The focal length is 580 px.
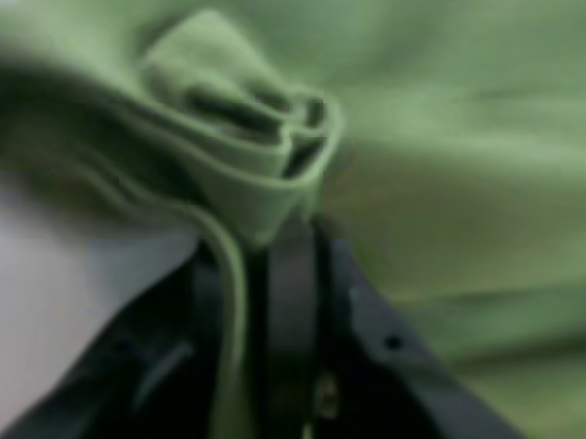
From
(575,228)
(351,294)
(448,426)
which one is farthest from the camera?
(575,228)

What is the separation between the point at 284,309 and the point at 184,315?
0.053 ft

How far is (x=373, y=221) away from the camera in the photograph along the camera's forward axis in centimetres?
13.2

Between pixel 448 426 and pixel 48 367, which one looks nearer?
pixel 448 426

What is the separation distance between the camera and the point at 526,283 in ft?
0.45

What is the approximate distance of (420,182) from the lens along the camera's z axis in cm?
13.1

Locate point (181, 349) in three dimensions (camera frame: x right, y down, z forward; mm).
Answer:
(-17, 19, 83)

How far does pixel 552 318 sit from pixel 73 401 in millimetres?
112

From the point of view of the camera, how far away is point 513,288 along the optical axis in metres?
0.14

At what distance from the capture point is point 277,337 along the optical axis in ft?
0.30

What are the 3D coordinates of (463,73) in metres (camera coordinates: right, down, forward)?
(0.040, -0.033, 0.142)

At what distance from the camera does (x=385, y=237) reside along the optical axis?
0.13m

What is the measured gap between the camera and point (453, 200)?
0.433ft

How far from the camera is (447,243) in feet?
0.44

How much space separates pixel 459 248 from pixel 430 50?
46mm

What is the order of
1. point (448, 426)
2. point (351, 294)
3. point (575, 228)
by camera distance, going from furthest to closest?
point (575, 228)
point (351, 294)
point (448, 426)

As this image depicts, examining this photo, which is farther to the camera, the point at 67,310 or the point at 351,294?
the point at 67,310

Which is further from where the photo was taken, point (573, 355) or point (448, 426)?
point (573, 355)

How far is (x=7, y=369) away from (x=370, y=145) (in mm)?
113

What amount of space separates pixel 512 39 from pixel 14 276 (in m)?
0.14

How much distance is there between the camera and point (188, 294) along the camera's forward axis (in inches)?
3.71

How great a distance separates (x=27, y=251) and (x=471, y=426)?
0.419ft

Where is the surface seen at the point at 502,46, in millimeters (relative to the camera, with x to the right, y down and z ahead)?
(49, -40, 143)
